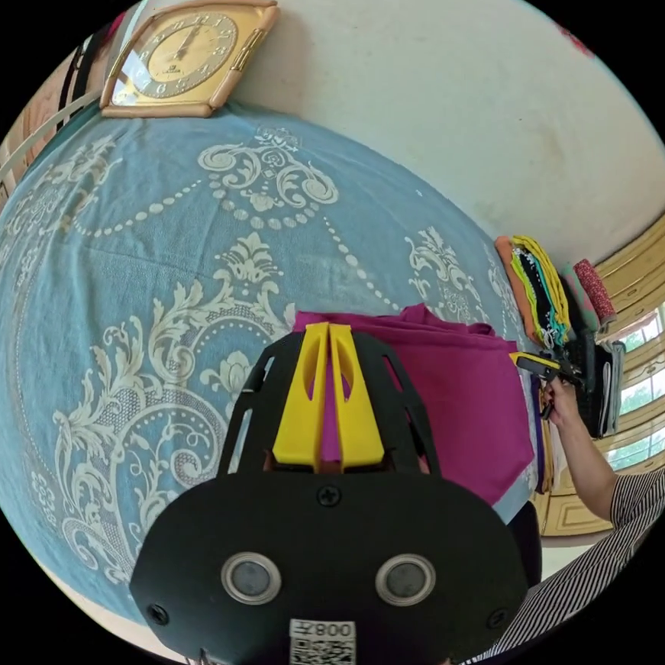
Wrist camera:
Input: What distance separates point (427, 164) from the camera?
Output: approximately 56.1 cm
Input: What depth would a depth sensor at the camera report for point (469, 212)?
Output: approximately 72.5 cm
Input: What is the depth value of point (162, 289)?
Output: approximately 17.9 cm
